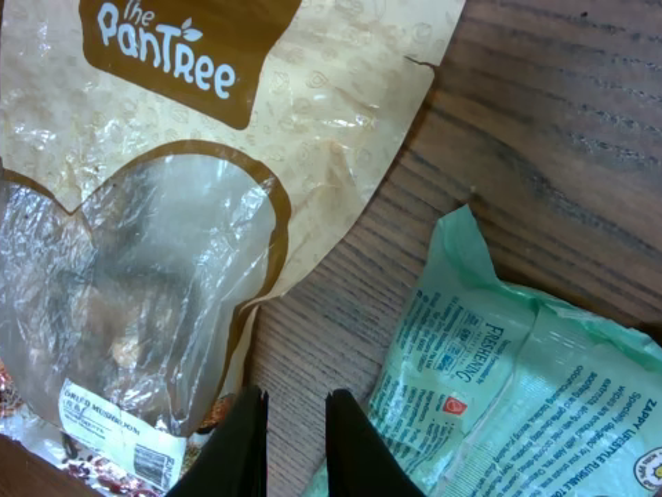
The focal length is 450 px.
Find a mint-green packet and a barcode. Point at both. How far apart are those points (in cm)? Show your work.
Mint-green packet: pixel (535, 402), depth ≈ 10.6 cm
Barcode: pixel (152, 463), depth ≈ 15.7 cm
Gap in the image plane ≈ 11.7 cm
Depth gap = 15.7 − 10.6 = 5.1 cm
Distance = √(gap in the image plane² + depth gap²) = √(11.7² + 5.1²) = 12.8 cm
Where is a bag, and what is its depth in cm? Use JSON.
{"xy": [204, 119], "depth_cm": 14.2}
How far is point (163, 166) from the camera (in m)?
0.151
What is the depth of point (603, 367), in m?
0.097
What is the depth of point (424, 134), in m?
0.131
